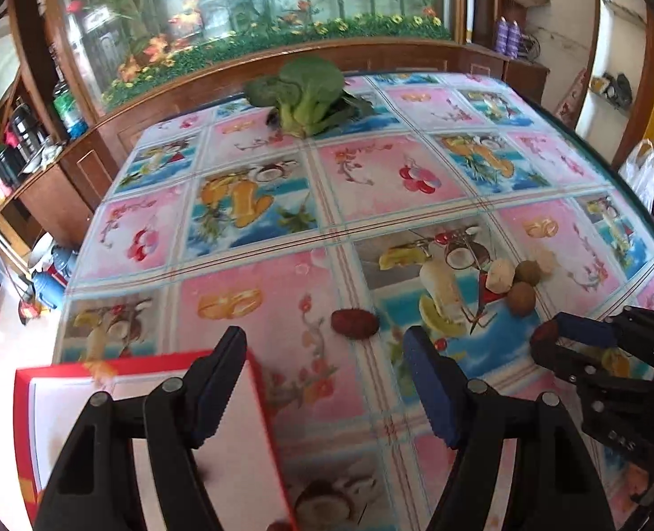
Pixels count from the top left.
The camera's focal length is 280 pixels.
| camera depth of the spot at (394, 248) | 0.205m. |
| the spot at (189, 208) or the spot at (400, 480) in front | The spot at (400, 480). |
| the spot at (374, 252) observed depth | 0.205m. |
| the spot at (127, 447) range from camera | 0.054m. |
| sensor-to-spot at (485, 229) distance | 0.209m. |
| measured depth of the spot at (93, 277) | 0.209m. |
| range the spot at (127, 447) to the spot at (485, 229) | 0.267m. |
